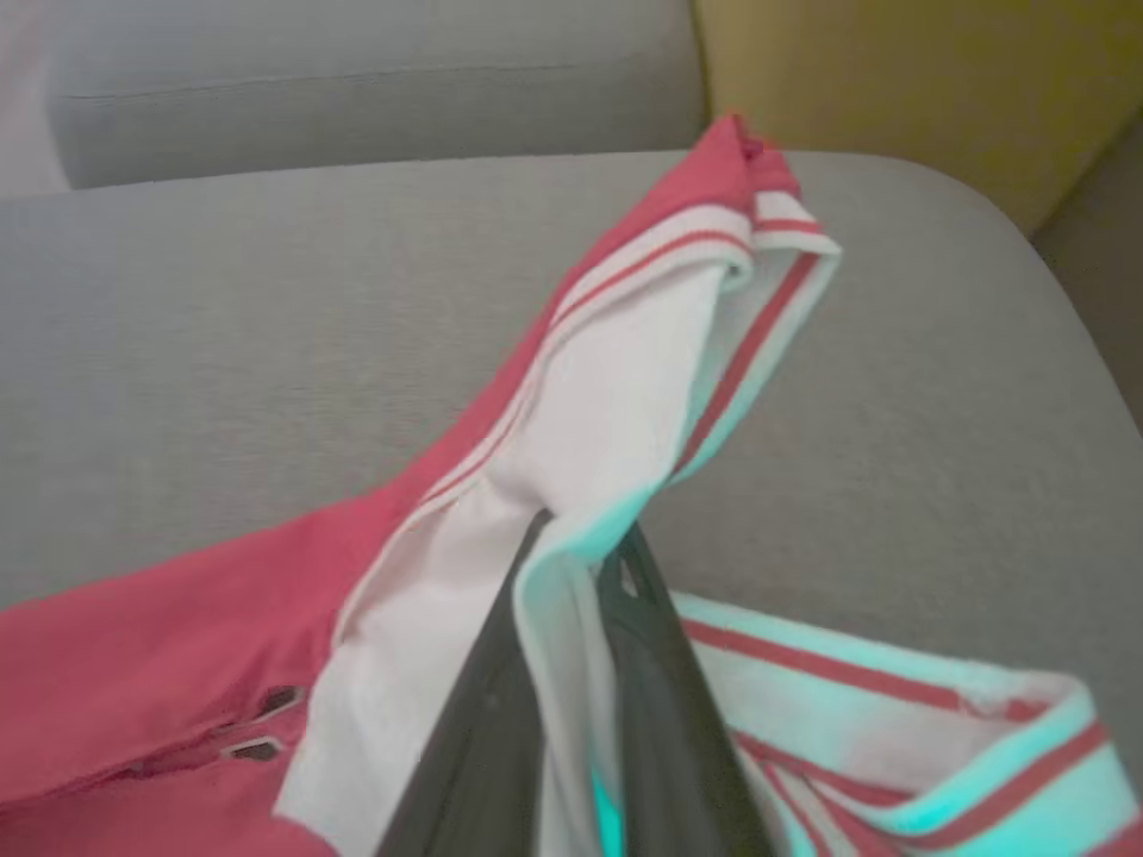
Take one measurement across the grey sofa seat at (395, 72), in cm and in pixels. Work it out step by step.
Actual span ≈ 54.0 cm
Endpoints: (48, 96), (697, 53)
Span in pixels = √((697 - 48)² + (96 - 53)²) = 650 px
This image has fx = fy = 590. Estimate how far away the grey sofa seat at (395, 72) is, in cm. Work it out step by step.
Distance = focal length × actual span / span in pixels = 590 × 54.0 / 650 = 49.0 cm
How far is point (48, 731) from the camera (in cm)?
18.1
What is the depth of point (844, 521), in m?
0.23
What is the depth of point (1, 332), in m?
0.28
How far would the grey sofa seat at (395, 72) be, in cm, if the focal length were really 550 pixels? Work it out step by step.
Distance = focal length × actual span / span in pixels = 550 × 54.0 / 650 = 45.7 cm
